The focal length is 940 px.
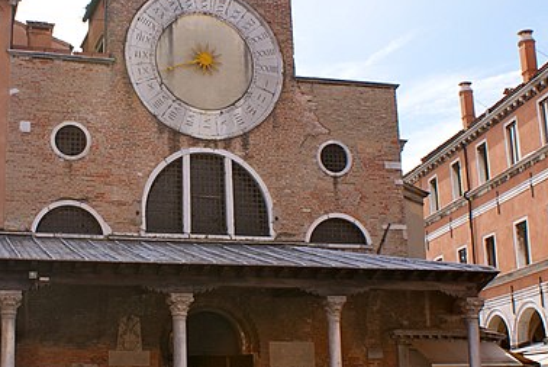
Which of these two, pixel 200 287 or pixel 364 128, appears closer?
pixel 200 287

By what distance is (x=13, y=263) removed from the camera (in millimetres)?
15418

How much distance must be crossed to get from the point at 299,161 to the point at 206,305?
3.93 m

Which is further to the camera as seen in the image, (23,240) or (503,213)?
(503,213)

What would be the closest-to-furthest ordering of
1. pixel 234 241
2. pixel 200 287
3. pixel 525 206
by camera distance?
pixel 200 287 < pixel 234 241 < pixel 525 206

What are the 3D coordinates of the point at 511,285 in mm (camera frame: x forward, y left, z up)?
(33512, -8158, -3518)

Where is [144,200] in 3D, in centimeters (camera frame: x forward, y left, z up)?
(1981, 276, -37)

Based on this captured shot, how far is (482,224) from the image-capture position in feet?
117

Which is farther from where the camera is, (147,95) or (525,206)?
(525,206)

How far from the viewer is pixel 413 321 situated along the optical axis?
2095 cm

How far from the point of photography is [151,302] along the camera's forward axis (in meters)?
19.0

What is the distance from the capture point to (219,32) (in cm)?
2158

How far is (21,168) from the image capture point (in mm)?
19041

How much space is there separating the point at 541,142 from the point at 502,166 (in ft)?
9.78

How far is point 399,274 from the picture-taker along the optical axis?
58.8 ft

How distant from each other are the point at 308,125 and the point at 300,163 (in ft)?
3.12

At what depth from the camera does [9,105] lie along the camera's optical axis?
19340 mm

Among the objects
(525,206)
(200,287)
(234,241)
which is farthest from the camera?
(525,206)

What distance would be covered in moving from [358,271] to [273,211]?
3.67 m

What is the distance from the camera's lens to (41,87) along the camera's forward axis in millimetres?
19684

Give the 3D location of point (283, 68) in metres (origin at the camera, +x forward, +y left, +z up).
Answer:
(21.84, -0.21, 2.65)

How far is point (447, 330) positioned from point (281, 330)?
12.6ft

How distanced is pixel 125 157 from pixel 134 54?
2.39 m
